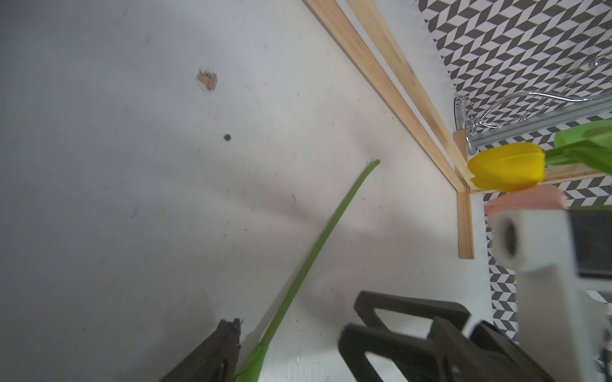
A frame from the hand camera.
> How far does the pink flower located at (526, 200) sit to either side of the jaws? I need it in millimetres.
120 millimetres to the right.
> Suppose you drive the end effector forward by 20 millimetres. Would you still come up short of the pink flower located at (526, 200)?
Yes.
